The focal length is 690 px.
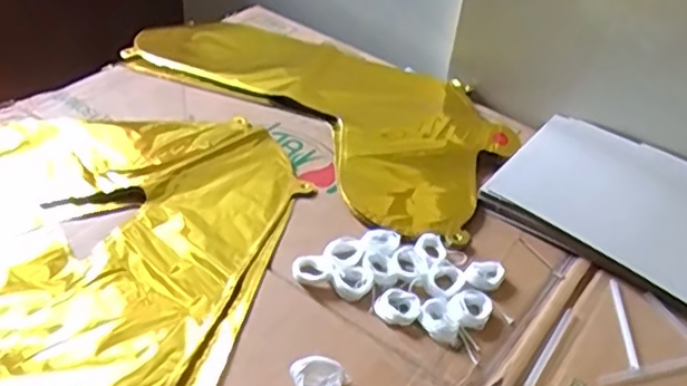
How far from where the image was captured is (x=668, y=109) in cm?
71.4

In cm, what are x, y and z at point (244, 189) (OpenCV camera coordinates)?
(-8.0, -0.3, 56.3)

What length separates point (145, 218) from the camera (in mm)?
520

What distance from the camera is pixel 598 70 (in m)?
0.72

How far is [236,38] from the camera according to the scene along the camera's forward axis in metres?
0.79

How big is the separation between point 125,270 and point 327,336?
0.484ft

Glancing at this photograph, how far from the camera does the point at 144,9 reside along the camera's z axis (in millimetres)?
1320

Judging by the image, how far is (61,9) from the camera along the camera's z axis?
1208mm

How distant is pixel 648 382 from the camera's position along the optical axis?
454mm

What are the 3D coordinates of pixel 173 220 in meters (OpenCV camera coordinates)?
(-0.128, 0.021, 0.520)

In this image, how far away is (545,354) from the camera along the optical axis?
0.46 metres

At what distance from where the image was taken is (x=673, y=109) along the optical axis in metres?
0.71

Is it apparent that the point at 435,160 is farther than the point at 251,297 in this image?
Yes

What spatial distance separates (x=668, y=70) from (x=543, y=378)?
0.42m

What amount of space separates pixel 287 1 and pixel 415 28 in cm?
27.4

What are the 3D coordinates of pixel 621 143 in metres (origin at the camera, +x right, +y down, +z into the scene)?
(0.267, -0.048, 0.662)

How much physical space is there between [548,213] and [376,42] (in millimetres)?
912

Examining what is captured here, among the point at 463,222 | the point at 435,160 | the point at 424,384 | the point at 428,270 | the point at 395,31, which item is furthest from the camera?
the point at 395,31

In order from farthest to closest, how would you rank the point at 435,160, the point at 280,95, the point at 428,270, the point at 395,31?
1. the point at 395,31
2. the point at 280,95
3. the point at 435,160
4. the point at 428,270

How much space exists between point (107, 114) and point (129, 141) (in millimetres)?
58

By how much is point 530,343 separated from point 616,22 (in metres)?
0.39

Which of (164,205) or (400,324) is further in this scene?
(164,205)

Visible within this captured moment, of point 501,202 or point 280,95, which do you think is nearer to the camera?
point 501,202
